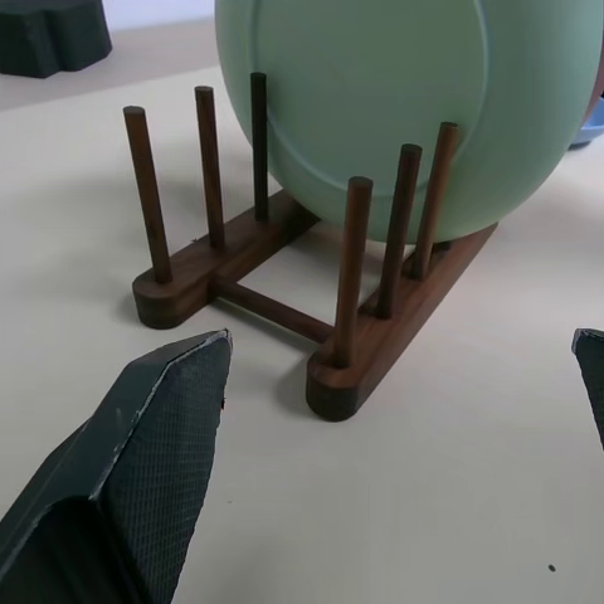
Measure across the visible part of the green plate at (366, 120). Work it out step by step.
Actual size: about 16.6 cm
Edges: (239, 120), (581, 120)
Size in the image = 581 - 239 = 342 px
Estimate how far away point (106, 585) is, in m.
0.059
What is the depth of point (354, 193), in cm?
15.4
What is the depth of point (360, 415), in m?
0.201
